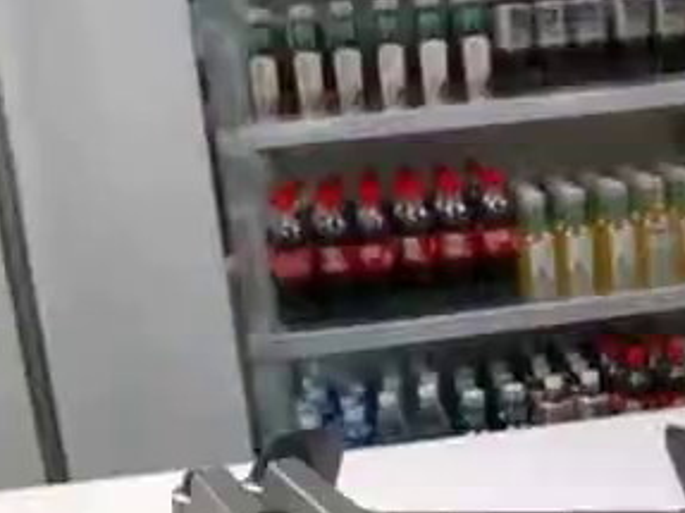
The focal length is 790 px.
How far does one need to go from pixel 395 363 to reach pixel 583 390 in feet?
1.230

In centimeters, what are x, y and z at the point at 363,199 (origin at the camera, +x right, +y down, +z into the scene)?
(4.2, -10.2, 141.0)

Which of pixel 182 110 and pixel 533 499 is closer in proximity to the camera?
pixel 533 499

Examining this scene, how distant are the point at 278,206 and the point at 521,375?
0.570 metres

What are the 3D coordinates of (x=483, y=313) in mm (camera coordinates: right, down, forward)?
(245, 99, 1343)

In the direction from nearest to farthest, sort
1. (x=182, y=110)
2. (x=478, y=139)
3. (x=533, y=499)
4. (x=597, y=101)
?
1. (x=533, y=499)
2. (x=597, y=101)
3. (x=478, y=139)
4. (x=182, y=110)

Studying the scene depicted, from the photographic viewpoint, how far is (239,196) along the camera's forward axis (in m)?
1.361

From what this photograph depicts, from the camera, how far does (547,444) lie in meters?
0.629

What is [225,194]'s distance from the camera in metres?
1.289

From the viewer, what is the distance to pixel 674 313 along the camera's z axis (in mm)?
1541

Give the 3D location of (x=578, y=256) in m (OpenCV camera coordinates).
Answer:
(0.421, 0.000, 1.361)

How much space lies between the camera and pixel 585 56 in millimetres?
1354

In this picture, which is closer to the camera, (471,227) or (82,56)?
(471,227)

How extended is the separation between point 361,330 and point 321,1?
71.5 cm

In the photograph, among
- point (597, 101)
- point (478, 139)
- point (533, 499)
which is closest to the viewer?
point (533, 499)

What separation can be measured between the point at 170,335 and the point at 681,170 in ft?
4.212

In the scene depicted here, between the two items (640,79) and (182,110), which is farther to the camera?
(182,110)

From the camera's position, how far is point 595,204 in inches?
54.60

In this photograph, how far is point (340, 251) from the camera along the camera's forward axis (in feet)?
4.542

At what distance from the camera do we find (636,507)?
20.43 inches

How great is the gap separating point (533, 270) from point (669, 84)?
40.6 centimetres

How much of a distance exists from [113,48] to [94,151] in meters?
0.249

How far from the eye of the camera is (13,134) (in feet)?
6.620
